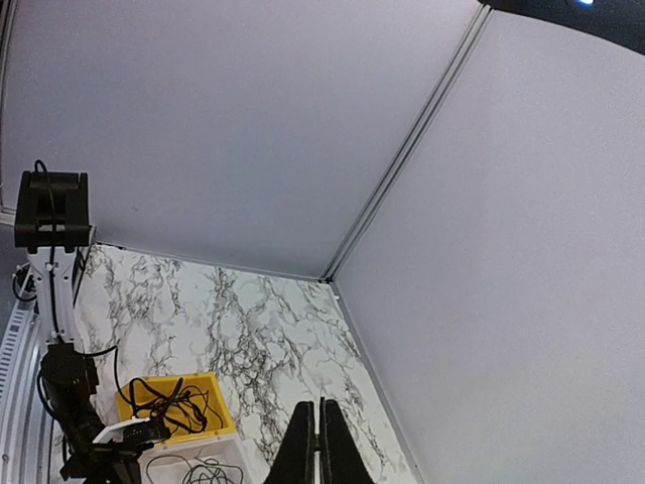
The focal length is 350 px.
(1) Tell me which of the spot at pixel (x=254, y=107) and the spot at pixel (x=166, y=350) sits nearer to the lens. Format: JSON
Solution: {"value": "spot at pixel (x=166, y=350)"}
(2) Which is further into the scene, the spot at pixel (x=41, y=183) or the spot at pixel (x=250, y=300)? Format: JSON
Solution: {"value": "spot at pixel (x=250, y=300)"}
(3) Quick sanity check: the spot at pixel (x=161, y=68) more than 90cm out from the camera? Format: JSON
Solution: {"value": false}
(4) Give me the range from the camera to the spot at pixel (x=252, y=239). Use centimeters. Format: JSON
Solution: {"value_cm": 98.4}
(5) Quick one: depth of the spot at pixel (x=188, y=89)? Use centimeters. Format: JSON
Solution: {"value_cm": 67.8}
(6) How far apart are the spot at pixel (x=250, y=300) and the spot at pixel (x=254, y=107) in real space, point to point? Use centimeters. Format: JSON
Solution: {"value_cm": 47.5}
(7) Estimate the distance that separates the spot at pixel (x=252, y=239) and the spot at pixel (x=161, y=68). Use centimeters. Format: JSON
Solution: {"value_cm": 52.9}
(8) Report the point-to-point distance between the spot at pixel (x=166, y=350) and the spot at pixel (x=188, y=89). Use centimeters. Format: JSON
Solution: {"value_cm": 55.4}
